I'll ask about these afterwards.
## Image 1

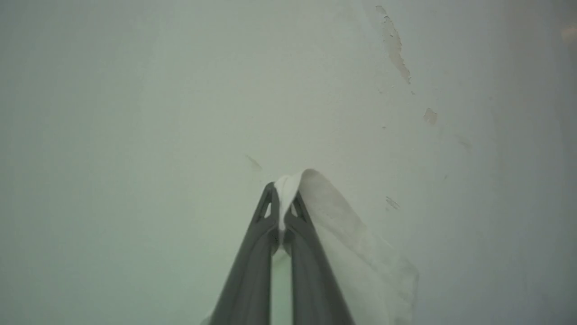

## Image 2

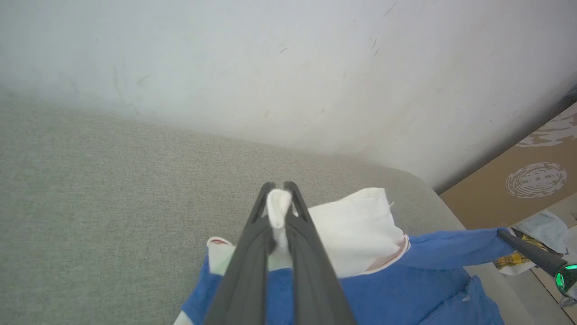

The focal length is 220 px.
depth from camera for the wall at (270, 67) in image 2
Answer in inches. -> 15.9 in.
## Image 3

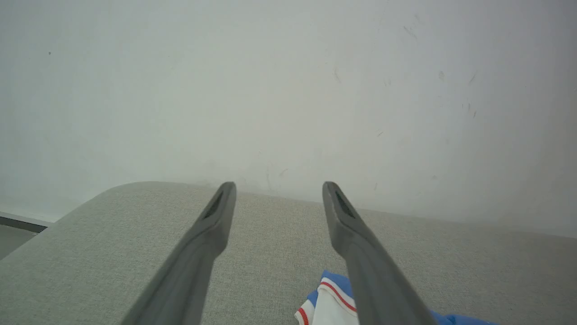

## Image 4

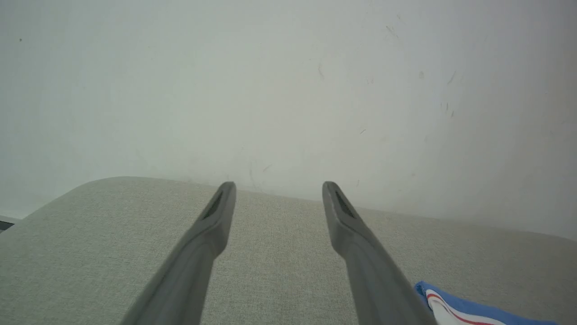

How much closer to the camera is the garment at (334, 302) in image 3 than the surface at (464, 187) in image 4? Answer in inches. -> 13.2 in.
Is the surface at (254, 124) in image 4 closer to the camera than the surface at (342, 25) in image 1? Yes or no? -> No.
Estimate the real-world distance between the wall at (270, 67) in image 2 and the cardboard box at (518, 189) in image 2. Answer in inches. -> 41.1 in.
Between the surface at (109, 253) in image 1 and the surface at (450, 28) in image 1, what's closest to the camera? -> The surface at (109, 253) in image 1.
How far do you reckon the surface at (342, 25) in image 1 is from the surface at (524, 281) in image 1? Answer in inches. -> 12.4 in.
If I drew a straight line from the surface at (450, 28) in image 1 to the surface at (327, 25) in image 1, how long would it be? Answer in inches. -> 6.7 in.
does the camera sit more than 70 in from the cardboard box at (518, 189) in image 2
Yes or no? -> No.
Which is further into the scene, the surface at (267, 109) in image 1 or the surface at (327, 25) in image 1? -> The surface at (327, 25) in image 1.
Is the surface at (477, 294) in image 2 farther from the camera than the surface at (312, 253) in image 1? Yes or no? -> Yes.
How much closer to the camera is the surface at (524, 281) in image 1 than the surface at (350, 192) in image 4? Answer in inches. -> 14.0 in.
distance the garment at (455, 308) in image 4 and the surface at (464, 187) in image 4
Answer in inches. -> 16.8 in.
